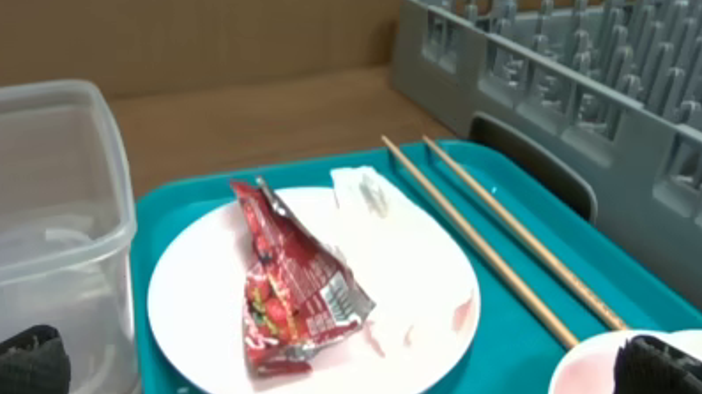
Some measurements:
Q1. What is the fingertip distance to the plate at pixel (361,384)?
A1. 20.9 centimeters.

